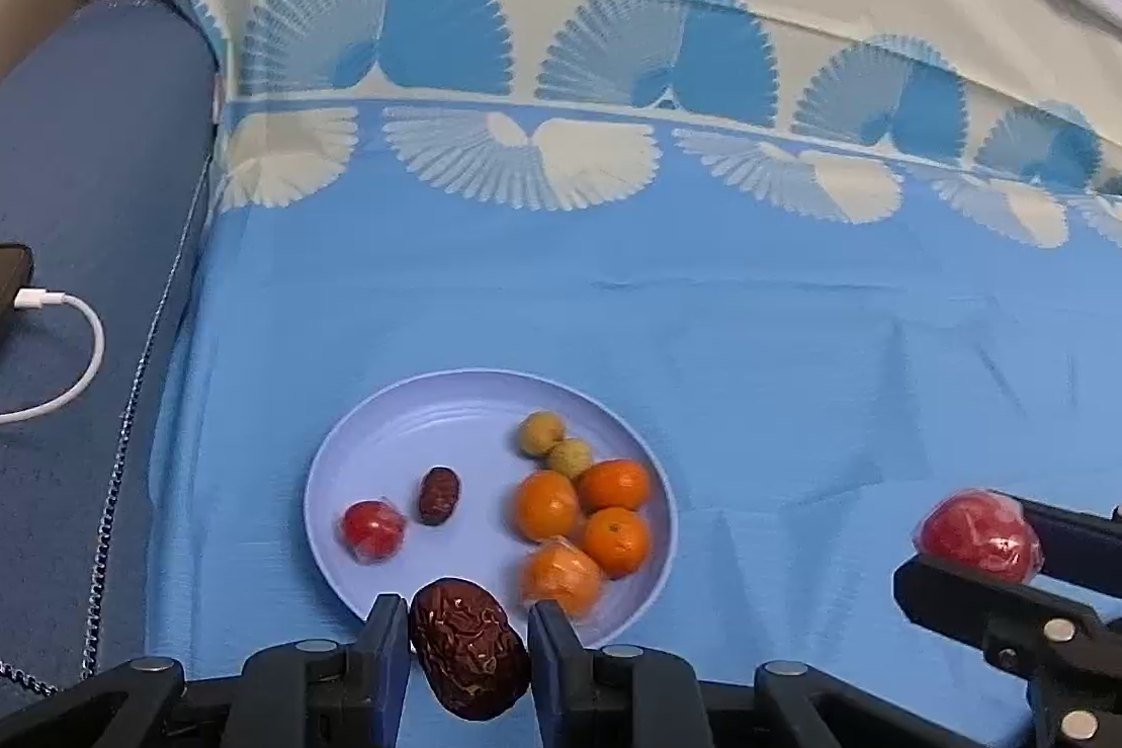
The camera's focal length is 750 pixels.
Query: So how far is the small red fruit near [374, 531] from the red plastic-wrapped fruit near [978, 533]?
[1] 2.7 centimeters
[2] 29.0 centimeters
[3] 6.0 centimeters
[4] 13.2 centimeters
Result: [2] 29.0 centimeters
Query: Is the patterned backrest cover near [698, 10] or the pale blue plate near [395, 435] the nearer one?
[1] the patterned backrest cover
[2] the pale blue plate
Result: [2] the pale blue plate
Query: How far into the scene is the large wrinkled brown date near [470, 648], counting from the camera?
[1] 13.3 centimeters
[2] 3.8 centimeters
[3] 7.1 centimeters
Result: [1] 13.3 centimeters
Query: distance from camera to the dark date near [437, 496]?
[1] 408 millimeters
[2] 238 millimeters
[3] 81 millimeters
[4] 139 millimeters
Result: [1] 408 millimeters
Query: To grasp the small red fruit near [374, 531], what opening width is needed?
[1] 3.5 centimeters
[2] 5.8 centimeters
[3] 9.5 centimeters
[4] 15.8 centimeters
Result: [1] 3.5 centimeters
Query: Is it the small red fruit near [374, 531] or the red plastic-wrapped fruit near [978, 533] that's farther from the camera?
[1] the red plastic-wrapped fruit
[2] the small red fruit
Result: [2] the small red fruit
